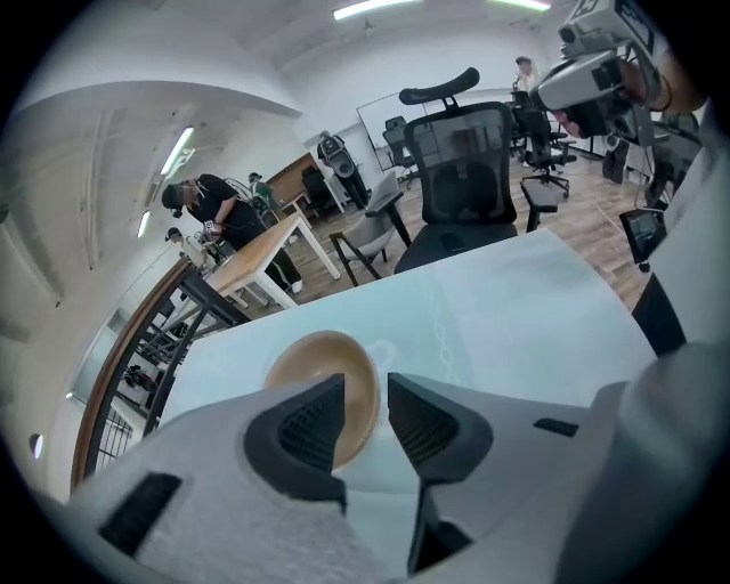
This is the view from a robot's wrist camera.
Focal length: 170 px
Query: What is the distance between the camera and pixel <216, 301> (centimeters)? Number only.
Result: 70.0
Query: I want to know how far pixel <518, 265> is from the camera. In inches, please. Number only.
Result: 7.0
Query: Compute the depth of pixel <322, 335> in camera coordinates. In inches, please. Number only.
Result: 6.4
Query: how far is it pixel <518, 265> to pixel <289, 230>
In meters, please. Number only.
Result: 1.290
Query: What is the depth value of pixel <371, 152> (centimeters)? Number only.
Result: 292.1
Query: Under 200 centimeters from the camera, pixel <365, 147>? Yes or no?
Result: no
